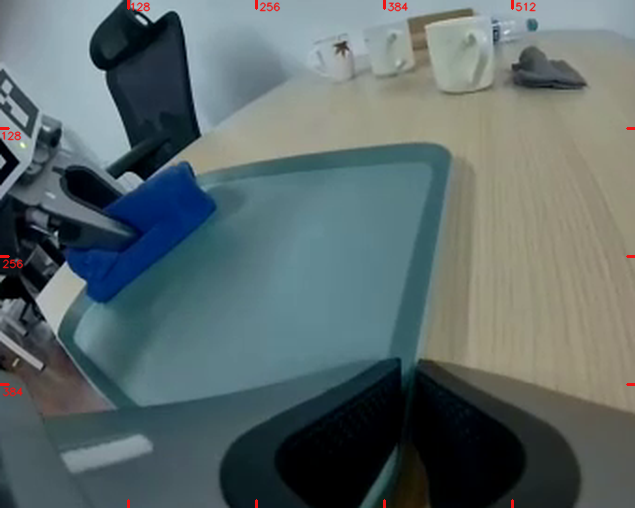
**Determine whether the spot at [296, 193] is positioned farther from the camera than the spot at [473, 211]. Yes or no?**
Yes.

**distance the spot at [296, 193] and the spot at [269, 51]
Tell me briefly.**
96.0 cm

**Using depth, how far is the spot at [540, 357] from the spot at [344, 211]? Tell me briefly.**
About 15.8 cm apart.

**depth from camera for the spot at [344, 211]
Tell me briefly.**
It's 20.7 cm away.

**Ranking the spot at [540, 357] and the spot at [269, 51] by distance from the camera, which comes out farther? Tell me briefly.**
The spot at [269, 51] is the more distant one.

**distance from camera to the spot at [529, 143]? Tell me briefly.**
Looks like 17.0 cm.

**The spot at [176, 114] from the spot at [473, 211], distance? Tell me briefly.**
Close to 95.9 cm.

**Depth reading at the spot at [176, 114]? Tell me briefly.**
I'd estimate 83.1 cm.

